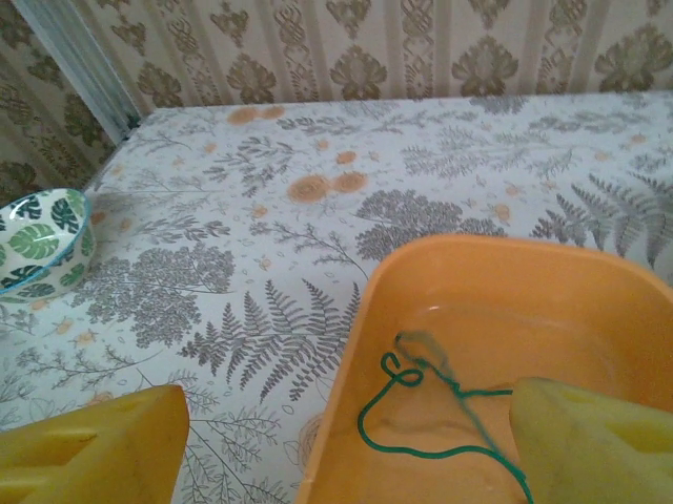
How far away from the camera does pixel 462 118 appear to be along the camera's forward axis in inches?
16.96

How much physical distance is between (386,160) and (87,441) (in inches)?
14.64

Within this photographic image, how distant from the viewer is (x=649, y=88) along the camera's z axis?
41.7cm

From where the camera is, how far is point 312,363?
286mm

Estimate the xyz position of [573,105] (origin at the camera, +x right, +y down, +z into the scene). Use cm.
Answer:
(23.7, -14.9, 41.1)

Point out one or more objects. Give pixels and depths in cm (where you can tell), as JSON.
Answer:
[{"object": "orange bin", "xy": [589, 285], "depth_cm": 23.5}, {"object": "thin green cable", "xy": [440, 455]}]

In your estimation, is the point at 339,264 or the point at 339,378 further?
the point at 339,264

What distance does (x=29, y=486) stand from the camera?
5.9cm

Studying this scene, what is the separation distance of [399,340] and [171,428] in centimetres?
20.5

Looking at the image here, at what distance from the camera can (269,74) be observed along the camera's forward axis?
507 millimetres

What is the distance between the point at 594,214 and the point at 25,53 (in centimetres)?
62.5

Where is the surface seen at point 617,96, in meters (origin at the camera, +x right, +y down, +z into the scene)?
(0.280, -0.158, 0.409)

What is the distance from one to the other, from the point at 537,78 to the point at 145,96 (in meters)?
0.510

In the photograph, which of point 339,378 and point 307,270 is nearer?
point 339,378

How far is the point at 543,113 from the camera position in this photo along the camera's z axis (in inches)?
16.22

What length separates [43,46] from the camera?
493mm

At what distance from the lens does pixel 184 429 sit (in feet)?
0.308

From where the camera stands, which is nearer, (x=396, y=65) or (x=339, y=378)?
(x=339, y=378)
